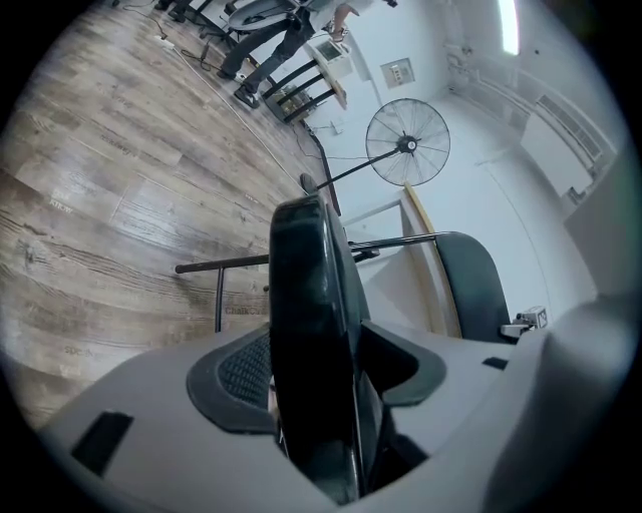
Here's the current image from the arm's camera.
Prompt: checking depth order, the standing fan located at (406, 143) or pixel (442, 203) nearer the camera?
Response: the standing fan located at (406, 143)

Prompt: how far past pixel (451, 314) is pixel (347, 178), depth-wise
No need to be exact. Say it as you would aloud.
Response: one hundred seventy-eight centimetres

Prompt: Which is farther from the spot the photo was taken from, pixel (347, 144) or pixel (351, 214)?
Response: pixel (347, 144)

